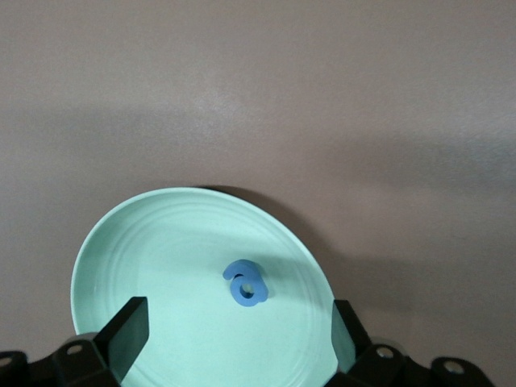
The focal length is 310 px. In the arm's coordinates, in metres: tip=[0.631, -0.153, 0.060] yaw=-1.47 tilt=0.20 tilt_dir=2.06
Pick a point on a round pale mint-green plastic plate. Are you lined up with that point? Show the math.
Round pale mint-green plastic plate: pixel (145, 243)
Spot straight below the gripper: (260, 271)
Offset right in the picture ≈ -0.091 m
Offset up in the picture ≈ 0.015 m
Picture right, in the arm's axes = (cos(yaw), sin(yaw)) = (cos(-1.47), sin(-1.47)) = (0.101, -0.995)
Picture up, in the arm's axes = (-sin(yaw), cos(yaw)) = (0.995, 0.101)
Move = offset right * picture right + offset up * picture up = -0.091 * (0.101, -0.995) + 0.015 * (0.995, 0.101) = (0.006, 0.092) m
Target = tip + move = (0.631, -0.153) + (0.006, 0.092) = (0.637, -0.061) m
Distance to move = sqrt(0.006^2 + 0.092^2) = 0.092 m
Lined up (within 0.02 m)? 0.092 >= 0.02, so no
